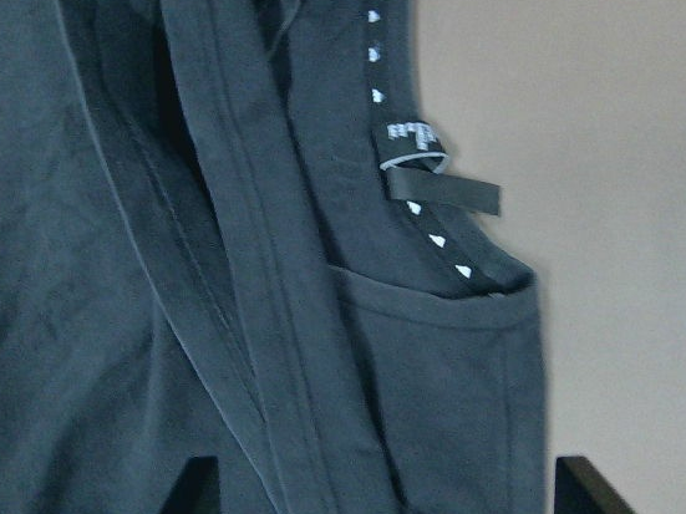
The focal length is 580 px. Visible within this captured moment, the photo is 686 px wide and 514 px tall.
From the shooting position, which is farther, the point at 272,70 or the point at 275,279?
the point at 272,70

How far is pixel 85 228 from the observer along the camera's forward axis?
292 millimetres

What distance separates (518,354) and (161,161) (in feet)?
0.61

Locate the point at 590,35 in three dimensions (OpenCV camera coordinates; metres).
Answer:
(0.118, -0.105, 0.274)

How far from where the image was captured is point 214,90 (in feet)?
0.78

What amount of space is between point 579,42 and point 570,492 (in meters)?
0.22

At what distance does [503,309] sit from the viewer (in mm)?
262

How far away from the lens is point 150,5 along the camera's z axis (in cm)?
26.3

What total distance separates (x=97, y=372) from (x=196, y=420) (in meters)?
0.05

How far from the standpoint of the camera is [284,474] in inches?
9.65

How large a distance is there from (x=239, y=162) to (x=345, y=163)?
54 millimetres

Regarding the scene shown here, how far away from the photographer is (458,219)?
0.26 metres

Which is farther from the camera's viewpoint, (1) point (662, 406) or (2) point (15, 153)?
(2) point (15, 153)

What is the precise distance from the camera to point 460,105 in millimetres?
281

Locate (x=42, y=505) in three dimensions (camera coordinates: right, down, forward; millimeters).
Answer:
(-144, 120, 275)

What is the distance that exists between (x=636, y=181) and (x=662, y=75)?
51 mm

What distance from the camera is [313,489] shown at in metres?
0.24

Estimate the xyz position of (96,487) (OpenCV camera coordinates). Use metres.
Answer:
(-0.120, 0.112, 0.279)

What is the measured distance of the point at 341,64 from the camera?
0.28 metres

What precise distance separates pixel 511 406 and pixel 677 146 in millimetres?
143

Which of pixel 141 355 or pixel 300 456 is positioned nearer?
pixel 300 456
